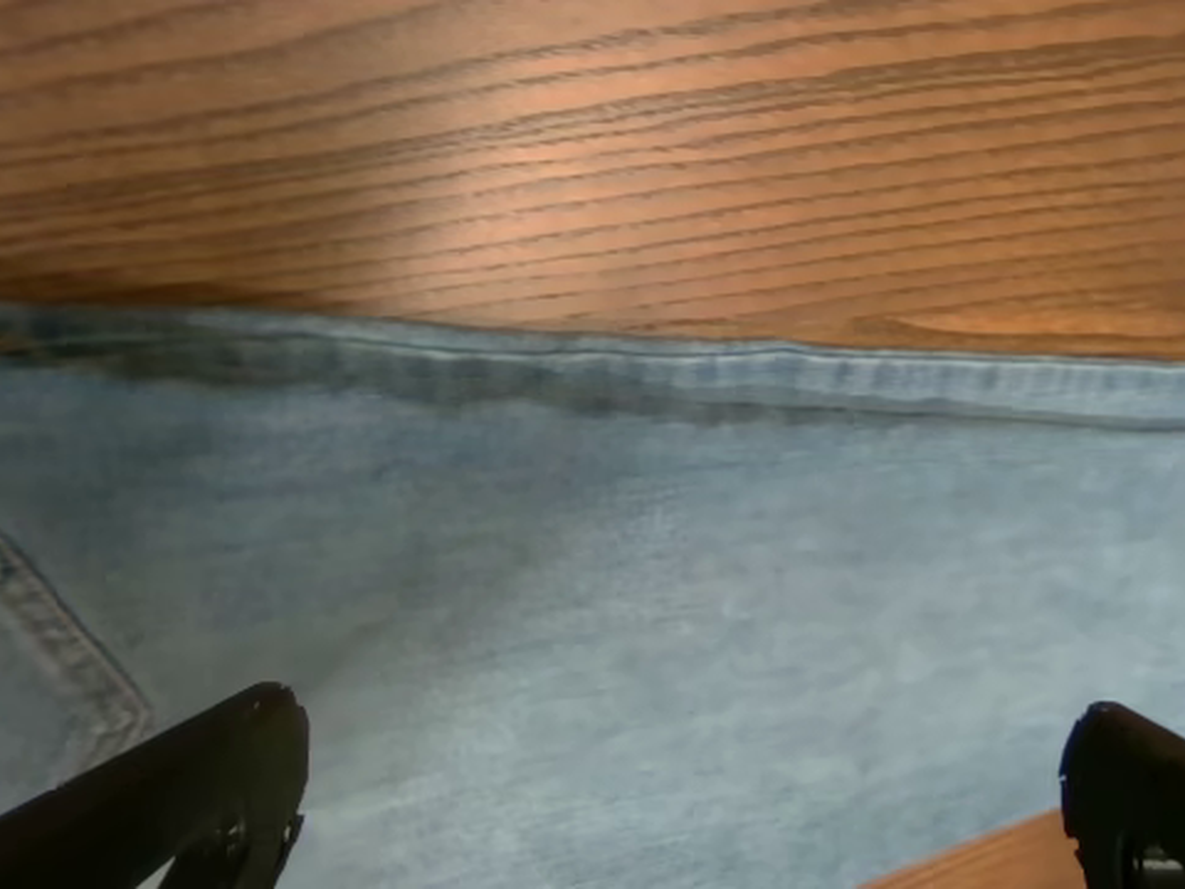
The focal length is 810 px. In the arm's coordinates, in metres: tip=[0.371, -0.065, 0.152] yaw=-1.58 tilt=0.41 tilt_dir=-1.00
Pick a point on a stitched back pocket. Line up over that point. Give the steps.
Stitched back pocket: at (11, 643)
Spot straight below the gripper: (505, 441)
Gap right in the image ≈ -0.131 m
Gap up in the image ≈ -0.046 m
Image right, in the arm's axes = (cos(yaw), sin(yaw)) = (cos(-1.58), sin(-1.58)) = (-0.009, -1.000)
Image up, in the arm's axes = (-sin(yaw), cos(yaw)) = (1.000, -0.009)
Move = gap right * image right + gap up * image up = -0.131 * (-0.009, -1.000) + (-0.046) * (1.000, -0.009) = (-0.045, 0.131) m
Target = tip + move = (0.371, -0.065) + (-0.045, 0.131) = (0.326, 0.066) m
Distance to move = sqrt((-0.045)^2 + 0.131^2) = 0.139 m
Already lined up (within 0.02 m)? 0.139 >= 0.02, so no
